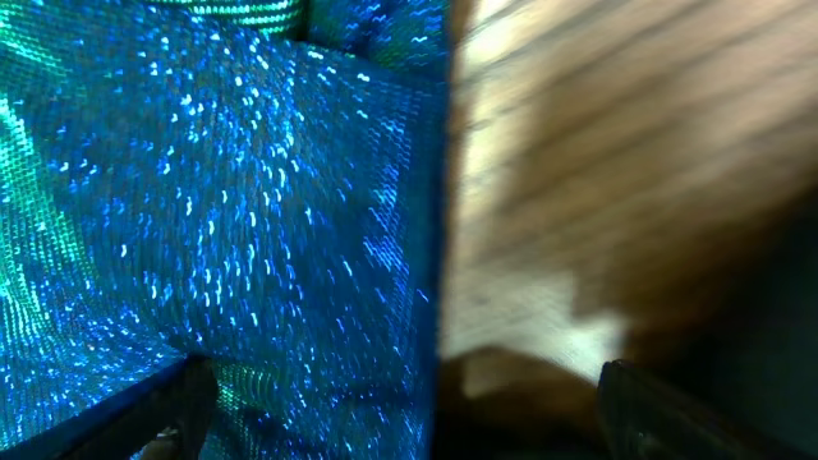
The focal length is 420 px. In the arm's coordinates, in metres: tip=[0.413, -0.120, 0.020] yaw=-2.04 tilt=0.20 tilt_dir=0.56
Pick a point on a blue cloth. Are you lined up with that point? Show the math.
Blue cloth: pixel (223, 151)
Spot straight below the gripper: (423, 313)
Gap right in the picture ≈ -0.057 m
Gap up in the picture ≈ 0.046 m
Picture right, in the arm's axes = (cos(yaw), sin(yaw)) = (cos(-2.04), sin(-2.04)) = (-0.452, -0.892)
Picture up, in the arm's axes = (-sin(yaw), cos(yaw)) = (0.892, -0.452)
Move = gap right · picture right + gap up · picture up = -0.057 · (-0.452, -0.892) + 0.046 · (0.892, -0.452) = (0.067, 0.030) m
Target = tip + move = (0.413, -0.120) + (0.067, 0.030) = (0.480, -0.090) m
Length of the move = √(0.067² + 0.030²) = 0.073 m
Lined up (within 0.02 m)? 0.073 ≥ 0.02, so no
